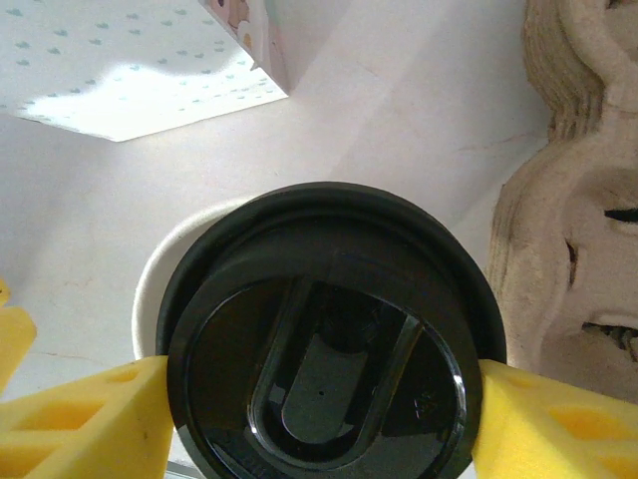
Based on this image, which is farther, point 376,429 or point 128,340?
point 128,340

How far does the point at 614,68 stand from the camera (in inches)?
4.42

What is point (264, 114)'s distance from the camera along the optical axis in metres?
0.216

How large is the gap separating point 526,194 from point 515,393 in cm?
7.5

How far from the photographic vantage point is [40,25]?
0.370 ft

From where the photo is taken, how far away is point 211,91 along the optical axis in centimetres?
17.6

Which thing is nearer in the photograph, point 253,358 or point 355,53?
point 253,358

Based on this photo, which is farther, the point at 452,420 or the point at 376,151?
the point at 376,151

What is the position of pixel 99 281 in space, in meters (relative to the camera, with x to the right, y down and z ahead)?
(-0.138, 0.027, 0.247)

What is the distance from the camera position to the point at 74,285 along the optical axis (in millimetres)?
251

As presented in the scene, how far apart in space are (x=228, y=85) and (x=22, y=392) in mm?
258

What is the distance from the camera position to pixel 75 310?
25.3 cm

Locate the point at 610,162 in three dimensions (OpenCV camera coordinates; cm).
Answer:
(9.0, -2.4, 11.9)

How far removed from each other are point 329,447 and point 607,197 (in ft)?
0.447

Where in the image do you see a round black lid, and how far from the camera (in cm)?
(319, 329), 8.4 cm

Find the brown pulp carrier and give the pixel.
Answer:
[568,200]

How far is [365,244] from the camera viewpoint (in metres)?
0.082

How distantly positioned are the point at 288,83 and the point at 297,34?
2.6cm

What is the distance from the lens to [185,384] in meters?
0.087
